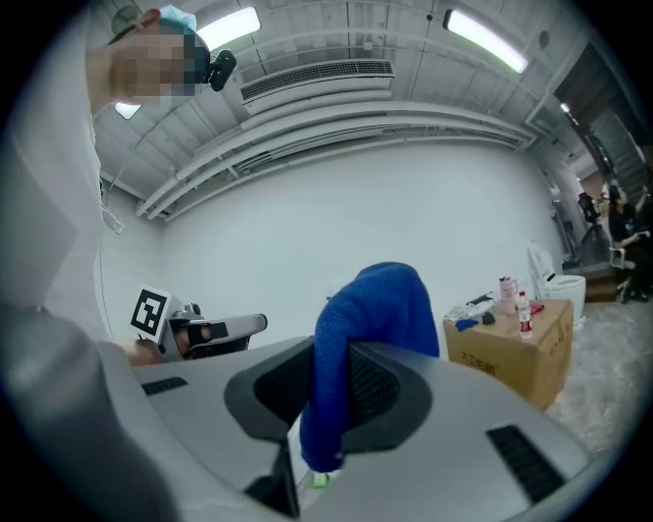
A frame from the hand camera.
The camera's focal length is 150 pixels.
depth offset point (315, 247) relative to the blue cloth seen at (369, 314): 1.19 meters
depth offset point (325, 197) relative to point (337, 392): 1.27 meters
point (325, 197) distance from the blue cloth seen at (369, 314): 1.41 meters
point (346, 133) range from camera: 1.28 meters
point (324, 274) distance to camera: 1.24 meters
Euclidean distance point (337, 392) to point (315, 247): 1.22 meters
point-to-point distance point (346, 133)–point (447, 207): 1.24 meters
